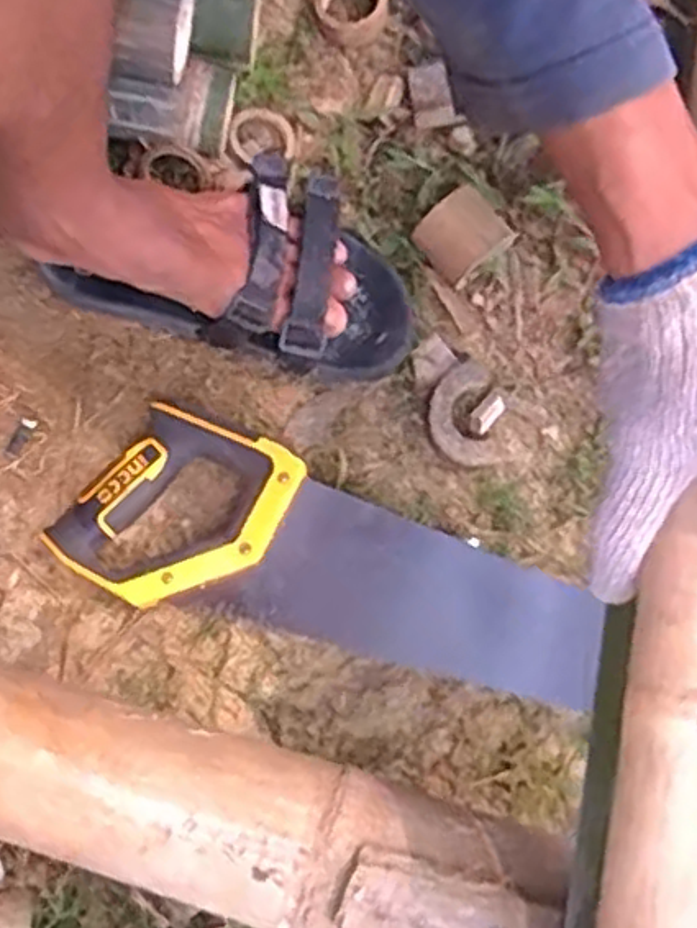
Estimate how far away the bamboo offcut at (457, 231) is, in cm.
67.1
